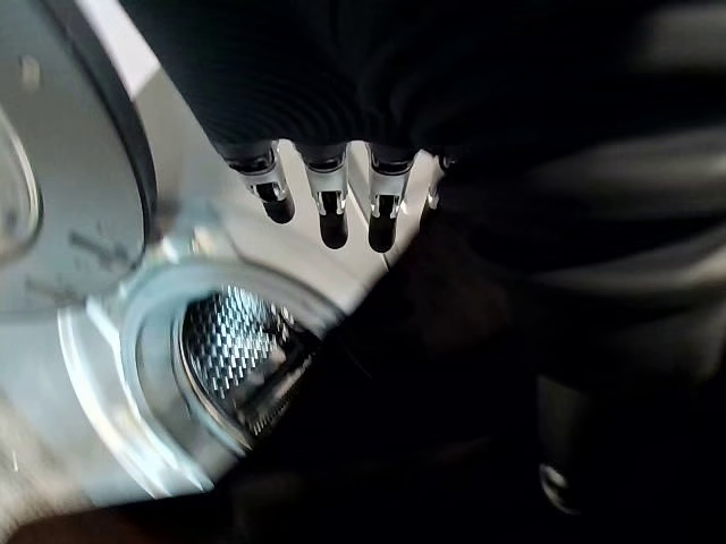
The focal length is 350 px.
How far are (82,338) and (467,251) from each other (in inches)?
20.79

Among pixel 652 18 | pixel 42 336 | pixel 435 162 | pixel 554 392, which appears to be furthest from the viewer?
pixel 42 336

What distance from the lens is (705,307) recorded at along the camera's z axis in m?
0.067

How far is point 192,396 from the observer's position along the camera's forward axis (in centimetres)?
51.9

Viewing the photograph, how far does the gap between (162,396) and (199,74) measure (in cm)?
53.3

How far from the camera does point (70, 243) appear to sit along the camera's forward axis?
0.272 m

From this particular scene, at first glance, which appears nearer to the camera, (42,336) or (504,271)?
(504,271)

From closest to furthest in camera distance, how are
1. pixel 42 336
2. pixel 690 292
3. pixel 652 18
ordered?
pixel 652 18 → pixel 690 292 → pixel 42 336

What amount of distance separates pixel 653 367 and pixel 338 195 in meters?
0.129

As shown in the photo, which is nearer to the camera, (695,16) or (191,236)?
(695,16)

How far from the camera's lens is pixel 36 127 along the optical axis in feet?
0.651

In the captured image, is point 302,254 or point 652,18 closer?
point 652,18

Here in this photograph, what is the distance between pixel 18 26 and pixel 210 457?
1.734ft

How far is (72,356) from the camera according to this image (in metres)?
0.457

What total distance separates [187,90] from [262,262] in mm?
246

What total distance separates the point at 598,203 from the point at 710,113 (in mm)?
18

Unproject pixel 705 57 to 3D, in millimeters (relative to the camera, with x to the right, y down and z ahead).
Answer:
(42, -30, 44)

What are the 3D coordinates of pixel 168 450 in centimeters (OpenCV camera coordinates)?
(-29.3, 23.0, 51.6)

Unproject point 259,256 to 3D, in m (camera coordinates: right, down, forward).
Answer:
(-0.100, -0.032, 0.318)

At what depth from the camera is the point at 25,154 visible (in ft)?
0.693

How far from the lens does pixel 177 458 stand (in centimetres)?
52.0

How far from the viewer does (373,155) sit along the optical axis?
123 millimetres

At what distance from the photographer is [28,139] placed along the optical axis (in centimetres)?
20.4
